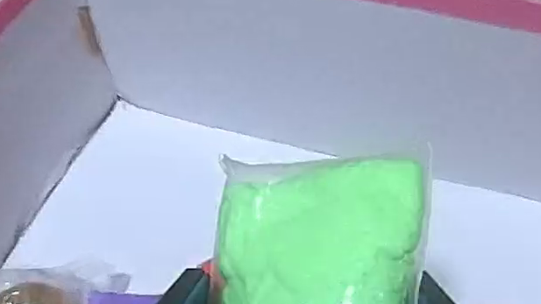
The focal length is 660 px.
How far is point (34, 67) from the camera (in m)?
0.275
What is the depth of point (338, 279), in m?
0.120
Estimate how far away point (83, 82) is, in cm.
31.5
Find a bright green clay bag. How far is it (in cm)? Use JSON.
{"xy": [327, 263], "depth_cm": 12.2}
